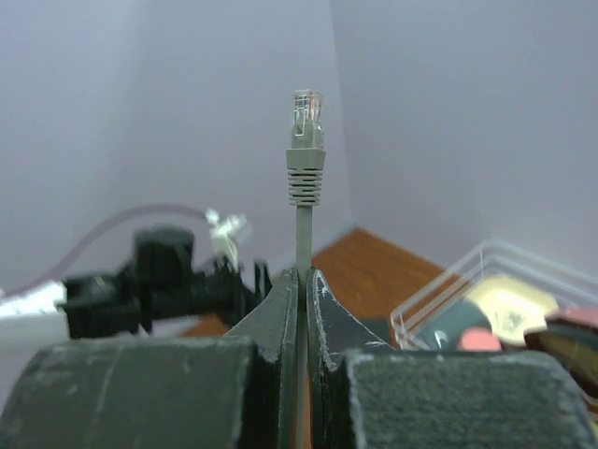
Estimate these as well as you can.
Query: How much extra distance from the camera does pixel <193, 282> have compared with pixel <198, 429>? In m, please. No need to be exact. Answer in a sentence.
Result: With pixel <198, 429> set to zero depth, pixel <193, 282> sits at 0.44 meters.
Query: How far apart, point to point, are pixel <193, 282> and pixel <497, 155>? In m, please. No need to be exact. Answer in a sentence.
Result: Going straight from pixel <193, 282> to pixel <497, 155> covers 0.56 meters.
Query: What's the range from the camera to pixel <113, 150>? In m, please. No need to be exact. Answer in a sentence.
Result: In camera coordinates, pixel <113, 150> has a depth of 0.67 meters.
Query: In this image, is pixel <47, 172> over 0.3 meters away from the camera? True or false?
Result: true
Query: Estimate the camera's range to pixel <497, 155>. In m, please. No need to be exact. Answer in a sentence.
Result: Measured from the camera, pixel <497, 155> is 0.65 meters away.
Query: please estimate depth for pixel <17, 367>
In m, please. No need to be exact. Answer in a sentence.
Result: Pixel <17, 367> sits 0.70 meters from the camera.
